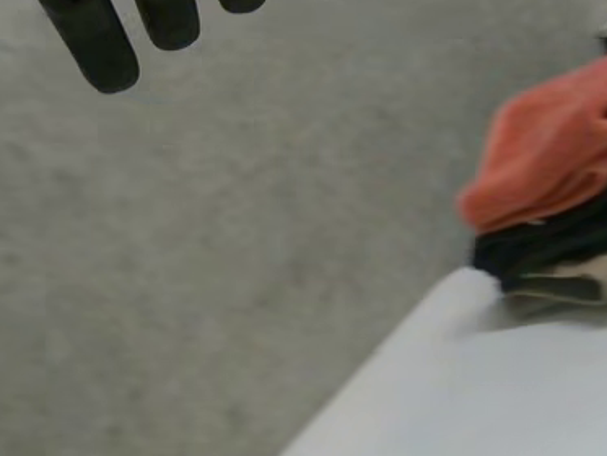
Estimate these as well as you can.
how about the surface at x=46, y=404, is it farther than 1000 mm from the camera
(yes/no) no
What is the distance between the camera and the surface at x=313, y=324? 845 mm
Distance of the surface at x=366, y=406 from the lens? 740 mm
